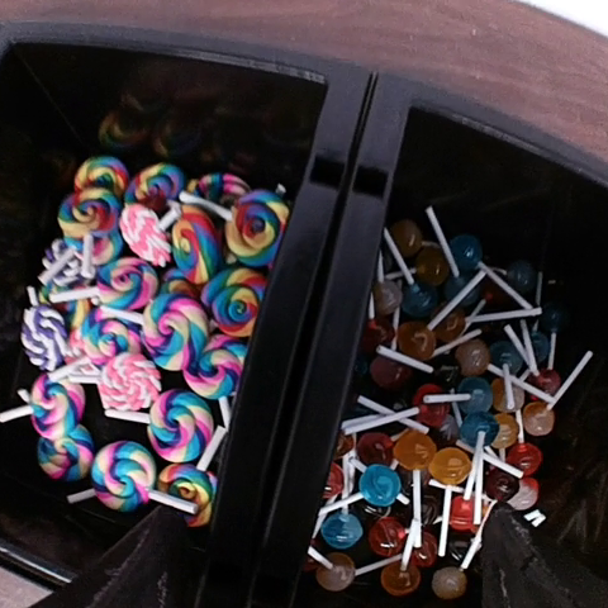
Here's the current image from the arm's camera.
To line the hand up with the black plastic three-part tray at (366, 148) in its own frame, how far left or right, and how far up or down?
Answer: right by 0.7 centimetres, up by 8.1 centimetres
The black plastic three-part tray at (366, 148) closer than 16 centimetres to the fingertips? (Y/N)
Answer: Y
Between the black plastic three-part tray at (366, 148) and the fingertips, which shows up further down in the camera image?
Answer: the fingertips
